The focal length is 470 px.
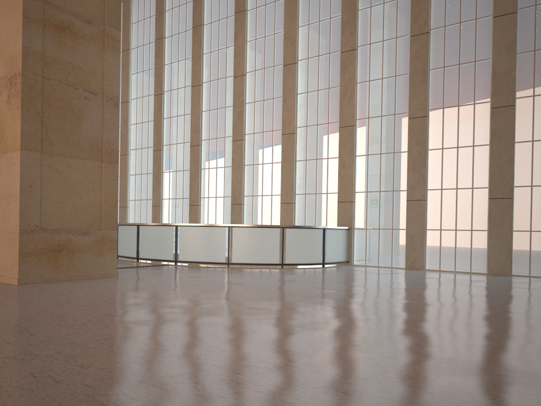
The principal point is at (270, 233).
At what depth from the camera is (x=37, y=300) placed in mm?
9755

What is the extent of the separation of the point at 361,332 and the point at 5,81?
1167cm

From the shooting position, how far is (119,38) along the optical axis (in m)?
14.6

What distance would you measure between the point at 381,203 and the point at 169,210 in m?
13.8

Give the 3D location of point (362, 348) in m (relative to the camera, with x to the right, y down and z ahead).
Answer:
(1.23, 1.52, 6.22)

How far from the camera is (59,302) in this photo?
31.3 ft

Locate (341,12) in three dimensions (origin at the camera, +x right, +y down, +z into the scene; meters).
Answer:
(3.33, -10.45, 22.10)

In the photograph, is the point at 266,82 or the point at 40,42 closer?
the point at 40,42

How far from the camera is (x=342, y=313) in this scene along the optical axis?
8.81 m

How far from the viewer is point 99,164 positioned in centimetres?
1412

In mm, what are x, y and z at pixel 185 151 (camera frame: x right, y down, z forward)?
(-5103, -4944, 28133)

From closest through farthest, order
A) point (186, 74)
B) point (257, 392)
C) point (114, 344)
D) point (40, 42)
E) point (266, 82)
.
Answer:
point (257, 392), point (114, 344), point (40, 42), point (266, 82), point (186, 74)

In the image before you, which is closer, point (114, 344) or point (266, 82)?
point (114, 344)

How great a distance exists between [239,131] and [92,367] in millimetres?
21561

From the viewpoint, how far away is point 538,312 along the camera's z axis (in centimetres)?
942

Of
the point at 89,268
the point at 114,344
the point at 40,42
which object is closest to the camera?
the point at 114,344

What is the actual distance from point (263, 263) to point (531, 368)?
45.4 feet

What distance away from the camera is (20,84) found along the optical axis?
40.0ft

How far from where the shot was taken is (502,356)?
595 centimetres

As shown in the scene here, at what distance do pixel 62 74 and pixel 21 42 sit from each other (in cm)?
125

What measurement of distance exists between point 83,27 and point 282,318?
1081cm

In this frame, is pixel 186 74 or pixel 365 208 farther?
pixel 186 74

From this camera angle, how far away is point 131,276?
14934 mm
